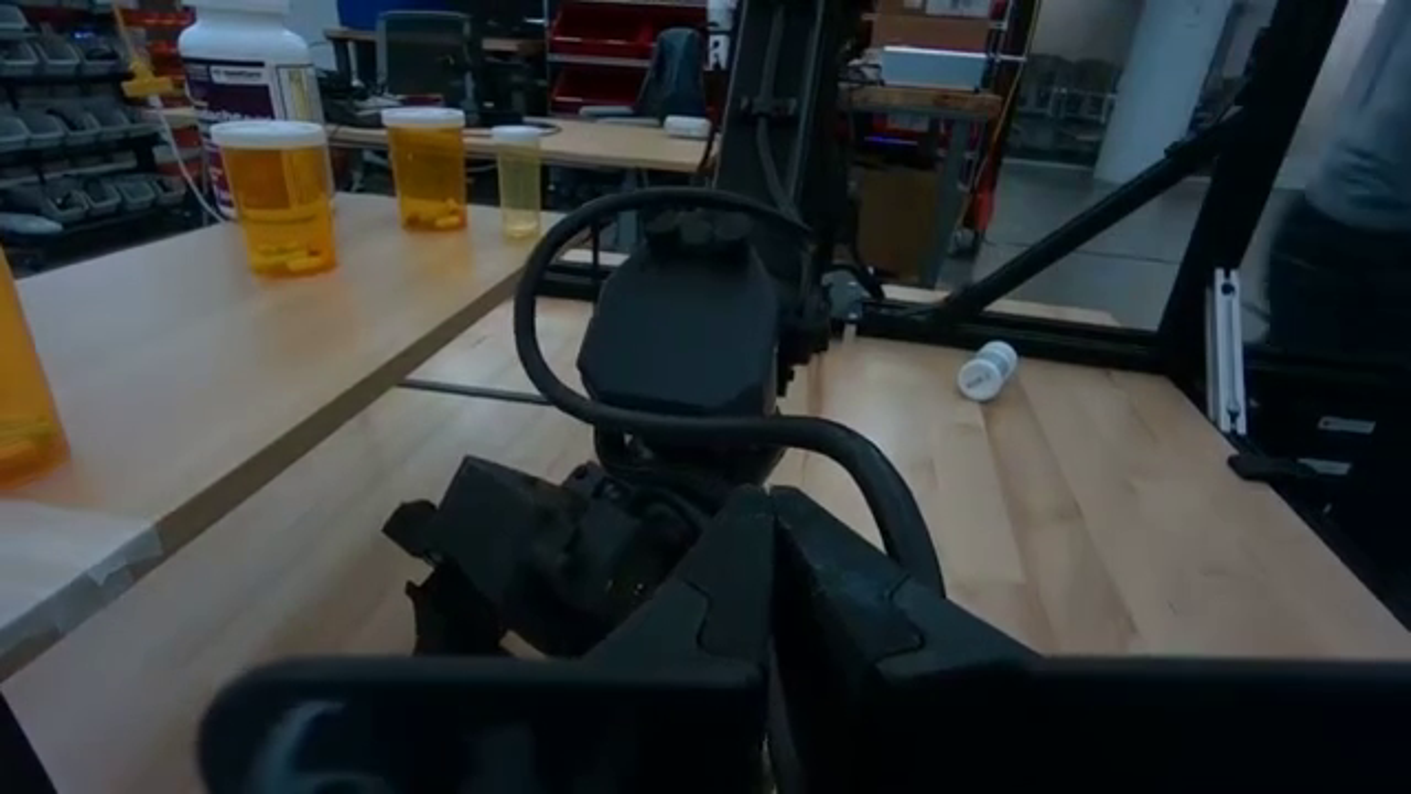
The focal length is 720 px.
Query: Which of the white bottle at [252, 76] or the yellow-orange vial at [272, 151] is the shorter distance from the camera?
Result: yellow-orange vial
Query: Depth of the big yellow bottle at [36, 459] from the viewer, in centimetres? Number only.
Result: 19.1
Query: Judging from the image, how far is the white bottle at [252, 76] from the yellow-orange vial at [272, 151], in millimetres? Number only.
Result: 110
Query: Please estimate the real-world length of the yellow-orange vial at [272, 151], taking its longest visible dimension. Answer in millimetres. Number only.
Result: 69
